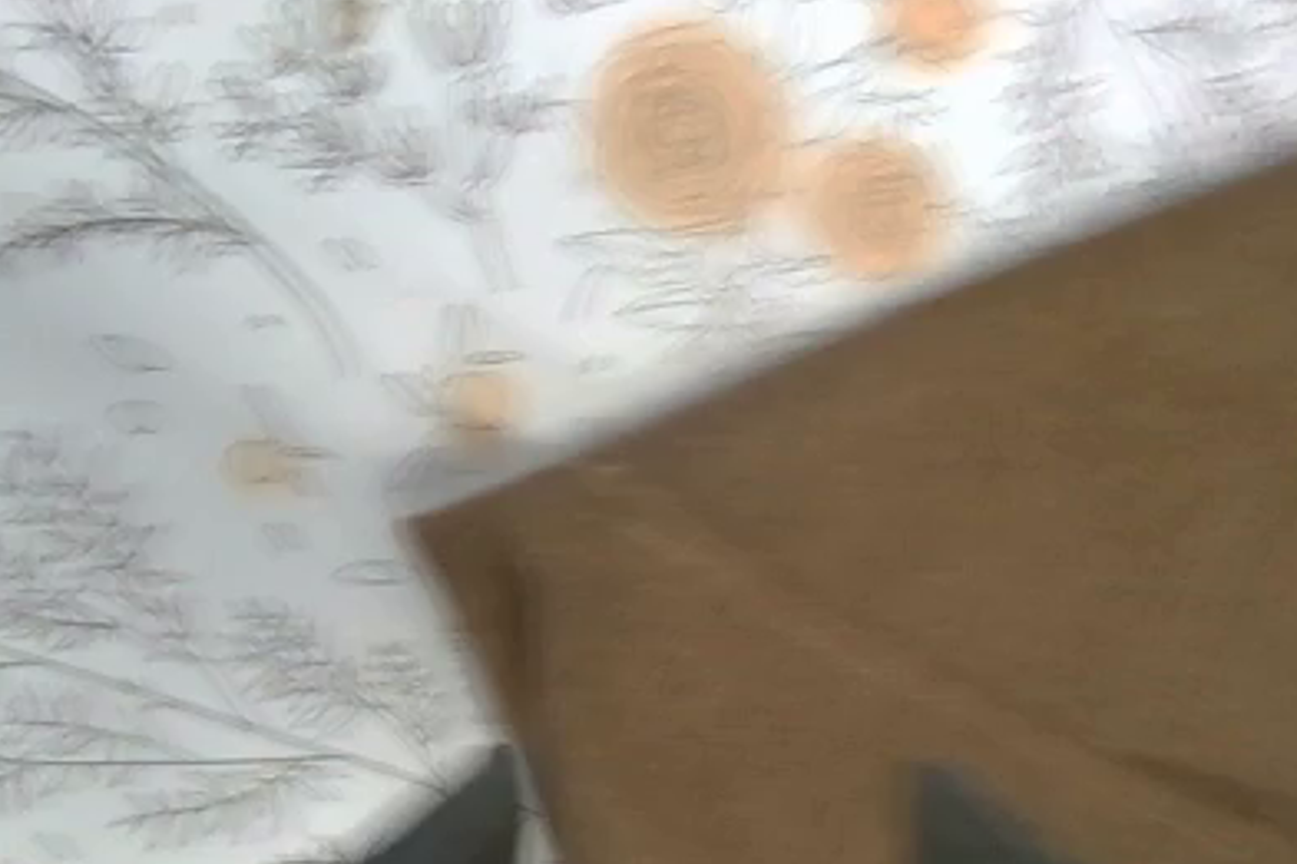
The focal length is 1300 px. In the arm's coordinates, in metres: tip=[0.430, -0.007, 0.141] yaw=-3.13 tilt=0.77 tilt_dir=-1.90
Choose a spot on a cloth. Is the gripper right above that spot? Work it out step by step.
Cloth: pixel (1232, 531)
Spot straight below the gripper: (538, 623)
Offset right in the picture ≈ 0.159 m
Offset up in the picture ≈ 0.016 m
Picture right, in the arm's axes = (cos(yaw), sin(yaw)) = (cos(-3.13), sin(-3.13)) = (-1.000, -0.012)
Picture up, in the arm's axes = (-sin(yaw), cos(yaw)) = (0.012, -1.000)
Move = offset right * picture right + offset up * picture up = 0.159 * (-1.000, -0.012) + 0.016 * (0.012, -1.000) = (-0.159, -0.018) m
Target = tip + move = (0.430, -0.007) + (-0.159, -0.018) = (0.271, -0.025) m
Distance to move = sqrt((-0.159)^2 + (-0.018)^2) = 0.160 m
Lined up (within 0.02 m)? 0.160 >= 0.02, so no
